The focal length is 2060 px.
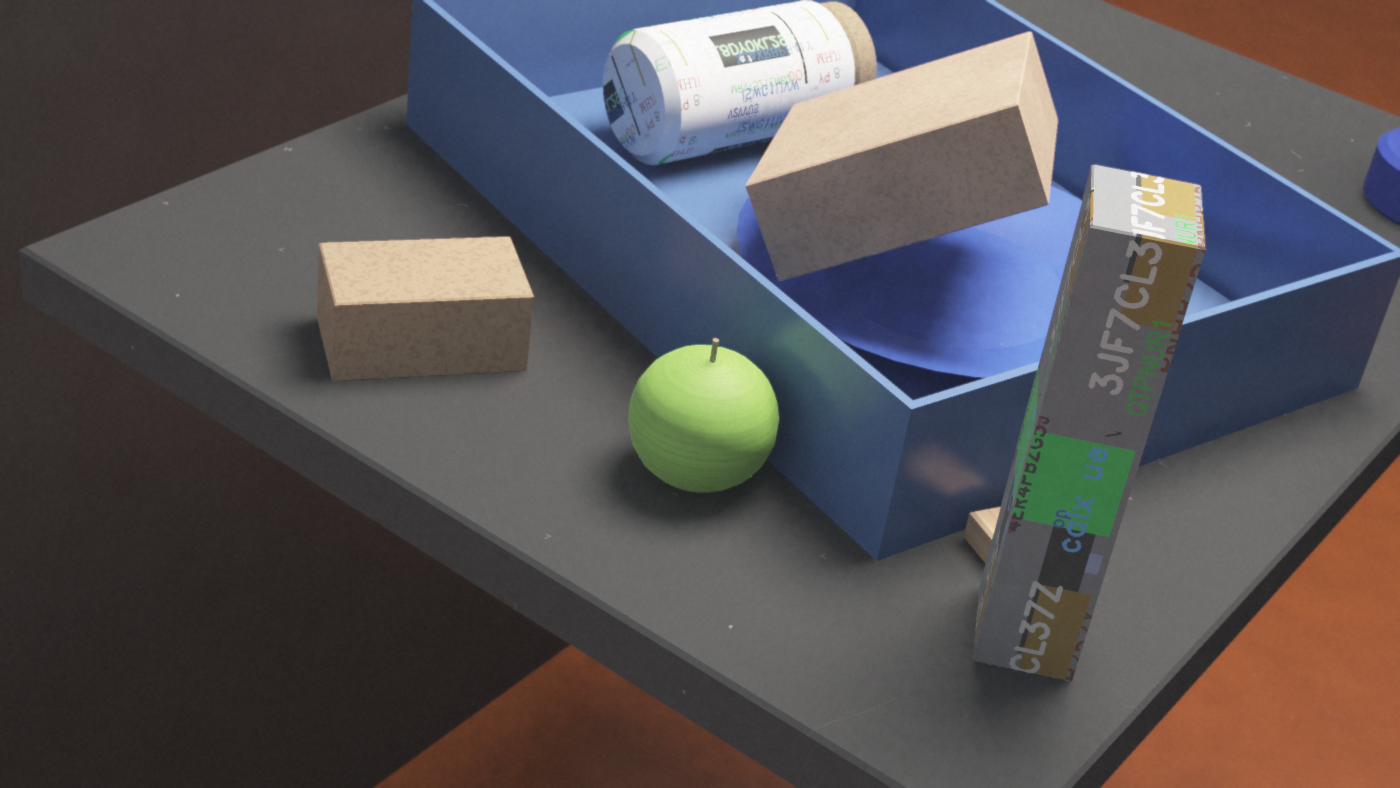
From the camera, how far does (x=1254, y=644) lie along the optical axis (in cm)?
201.0

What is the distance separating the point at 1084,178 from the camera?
3.605 ft

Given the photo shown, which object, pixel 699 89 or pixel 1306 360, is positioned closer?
pixel 1306 360

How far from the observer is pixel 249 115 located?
1.232 m

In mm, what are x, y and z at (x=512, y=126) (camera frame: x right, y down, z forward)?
(-90, -129, 989)

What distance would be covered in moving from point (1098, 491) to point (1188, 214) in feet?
0.347

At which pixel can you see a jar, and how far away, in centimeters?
(729, 76), 104.6 centimeters

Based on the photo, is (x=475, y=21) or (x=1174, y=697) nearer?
(x=1174, y=697)

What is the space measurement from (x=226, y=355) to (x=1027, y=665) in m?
0.366

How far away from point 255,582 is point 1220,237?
738 millimetres

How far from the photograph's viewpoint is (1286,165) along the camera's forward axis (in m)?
1.179

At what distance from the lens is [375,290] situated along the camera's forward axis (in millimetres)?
871

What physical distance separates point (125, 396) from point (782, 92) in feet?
1.516

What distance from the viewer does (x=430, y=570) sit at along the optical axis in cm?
162.7

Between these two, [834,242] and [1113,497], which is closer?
[1113,497]

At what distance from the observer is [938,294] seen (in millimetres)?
994

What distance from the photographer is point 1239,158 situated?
3.307 ft

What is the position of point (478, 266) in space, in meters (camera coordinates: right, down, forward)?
(-0.097, -0.056, 0.898)
